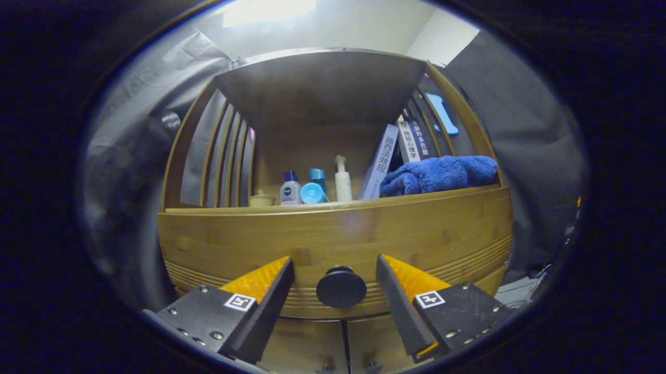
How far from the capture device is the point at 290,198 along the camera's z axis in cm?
43.2

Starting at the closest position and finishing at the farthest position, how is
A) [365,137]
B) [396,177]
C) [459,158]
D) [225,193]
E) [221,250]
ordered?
[221,250] → [459,158] → [396,177] → [225,193] → [365,137]

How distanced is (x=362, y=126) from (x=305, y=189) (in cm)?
48.0

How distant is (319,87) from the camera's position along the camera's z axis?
0.37 meters

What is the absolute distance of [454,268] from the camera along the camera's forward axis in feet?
0.46

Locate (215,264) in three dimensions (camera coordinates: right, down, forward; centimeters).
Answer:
(-13.8, 9.2, 14.0)

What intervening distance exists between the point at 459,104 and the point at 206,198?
55.8cm

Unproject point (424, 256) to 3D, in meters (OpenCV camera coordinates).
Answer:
(0.089, 0.073, 0.145)

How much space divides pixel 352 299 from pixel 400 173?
0.20 m

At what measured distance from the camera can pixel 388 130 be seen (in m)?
0.39

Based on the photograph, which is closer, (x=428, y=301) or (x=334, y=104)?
(x=428, y=301)

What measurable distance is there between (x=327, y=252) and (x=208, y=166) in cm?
32.3

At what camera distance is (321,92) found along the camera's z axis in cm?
39.7

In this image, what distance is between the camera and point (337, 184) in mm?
483

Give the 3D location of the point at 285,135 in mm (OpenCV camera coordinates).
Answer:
(-183, -242, 566)

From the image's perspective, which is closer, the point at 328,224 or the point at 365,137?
the point at 328,224

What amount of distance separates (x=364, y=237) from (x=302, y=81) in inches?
17.37

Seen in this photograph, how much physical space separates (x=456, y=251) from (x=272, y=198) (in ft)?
1.43

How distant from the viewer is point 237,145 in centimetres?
43.1

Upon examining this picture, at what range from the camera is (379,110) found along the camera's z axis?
0.51 meters

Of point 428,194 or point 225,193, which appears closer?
point 428,194

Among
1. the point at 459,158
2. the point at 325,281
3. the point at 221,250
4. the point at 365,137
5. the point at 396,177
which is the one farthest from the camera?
the point at 365,137

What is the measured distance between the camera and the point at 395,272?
11.1cm
